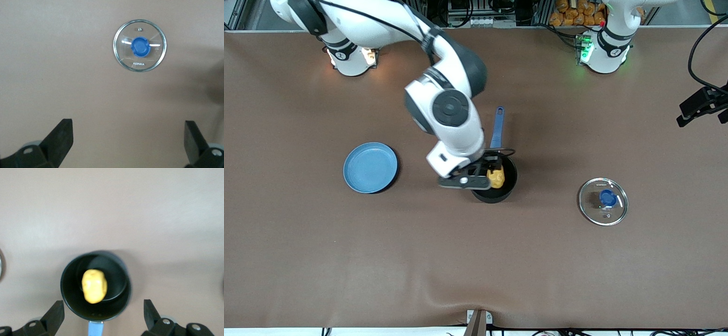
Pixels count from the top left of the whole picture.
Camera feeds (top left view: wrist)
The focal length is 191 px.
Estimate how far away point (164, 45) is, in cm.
62.8
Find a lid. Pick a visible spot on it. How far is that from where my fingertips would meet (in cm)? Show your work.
Where the fingertips would meet: pixel (128, 131), depth ≈ 16.4 cm
Lid: pixel (140, 45), depth ≈ 56.9 cm
Ahead = object depth − fingertip depth = 56.9 − 16.4 = 40.5 cm
Right of the fingertips ≈ 1.1 cm
Down from the fingertips ≈ -10.4 cm
Total distance = √(ahead² + right² + down²) = √(40.5² + 1.1² + (-10.4)²) = 41.8 cm
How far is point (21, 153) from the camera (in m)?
0.10
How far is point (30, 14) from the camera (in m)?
0.60
